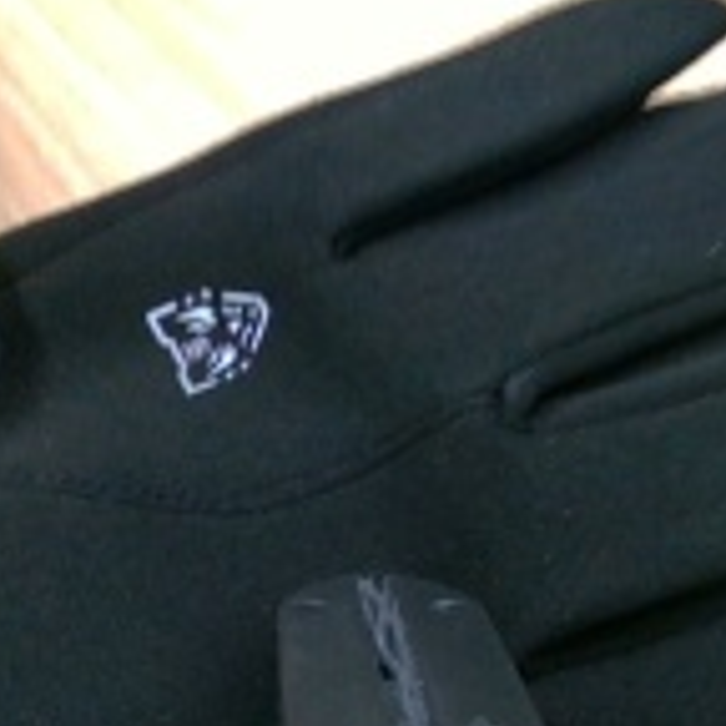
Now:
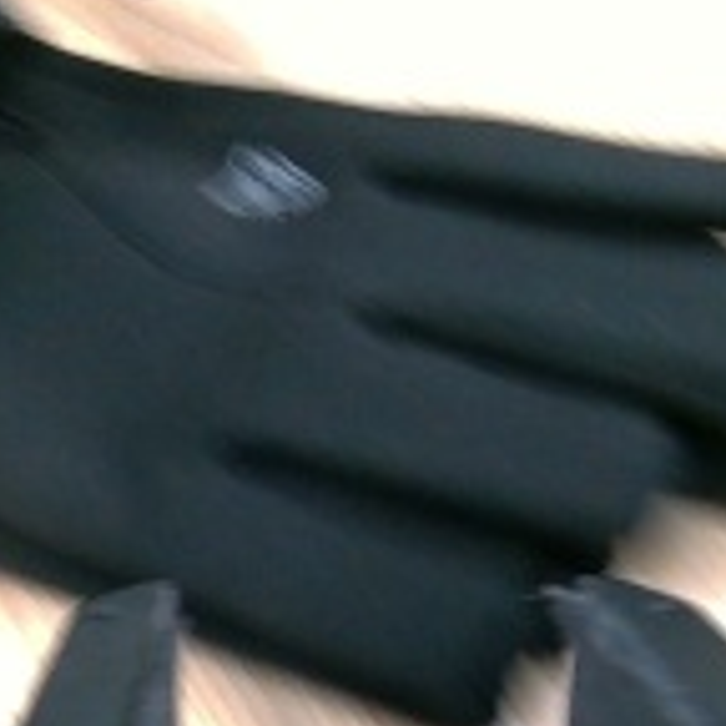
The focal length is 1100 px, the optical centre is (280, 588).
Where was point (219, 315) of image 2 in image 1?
[285, 536]
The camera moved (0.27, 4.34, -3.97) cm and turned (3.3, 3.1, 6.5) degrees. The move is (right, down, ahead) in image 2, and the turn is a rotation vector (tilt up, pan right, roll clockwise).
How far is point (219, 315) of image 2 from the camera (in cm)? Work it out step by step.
In image 1: (285, 536)
Lens distortion: small
With the camera's turn undone = (285, 536) rotated by (-3.3, -3.1, -6.5) degrees = (223, 602)
Disparity in y = 602 - 315 = 287 px
Pixels from centre = 602 - 588 = 14 px
Depth = (focal length * move down - pixels from centre * move ahead) / disparity = (1100 * 4.34 - 14 * (-3.97)) / 287 = (4774 - (-55.58)) / 287 = 4829.58 / 287 = 16.8 cm
